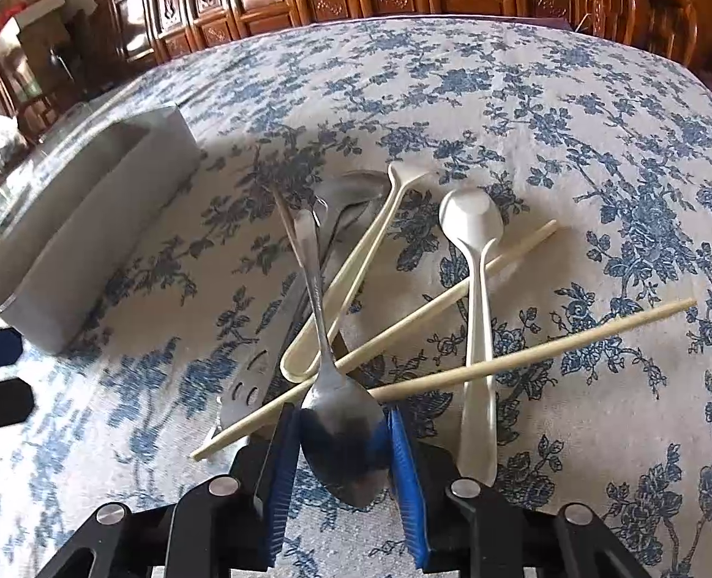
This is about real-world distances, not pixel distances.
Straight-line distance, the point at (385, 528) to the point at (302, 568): 0.03 m.
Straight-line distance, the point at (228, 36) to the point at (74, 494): 1.54 m.
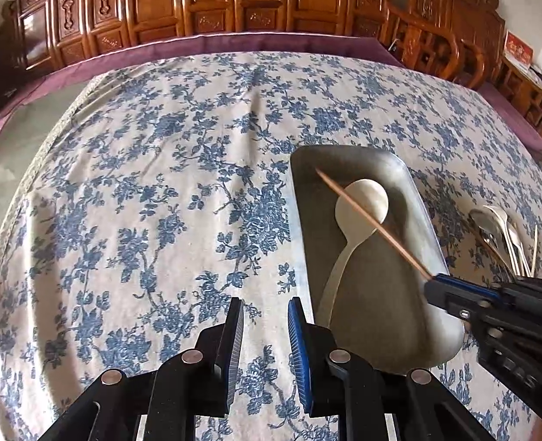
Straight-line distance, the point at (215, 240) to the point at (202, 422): 0.16 m.
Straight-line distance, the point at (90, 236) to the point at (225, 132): 0.21 m.
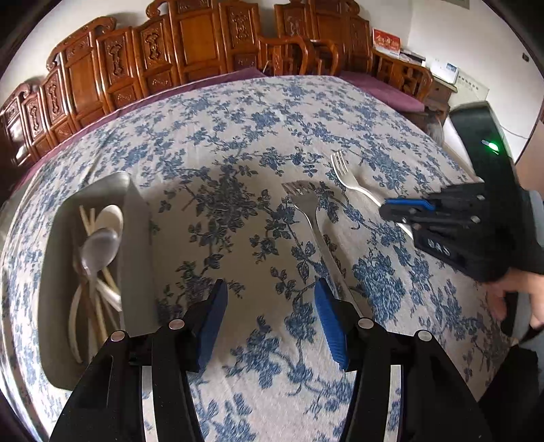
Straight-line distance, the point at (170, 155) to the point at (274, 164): 0.16 m.
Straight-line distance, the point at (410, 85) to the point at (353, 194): 1.27 m.
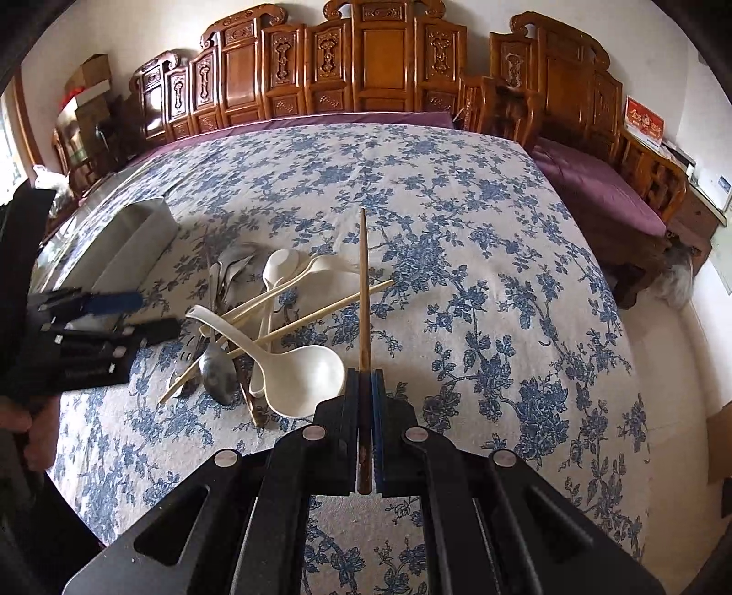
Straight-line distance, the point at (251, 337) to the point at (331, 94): 1.23 m.
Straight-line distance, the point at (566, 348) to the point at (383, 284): 0.17 m.
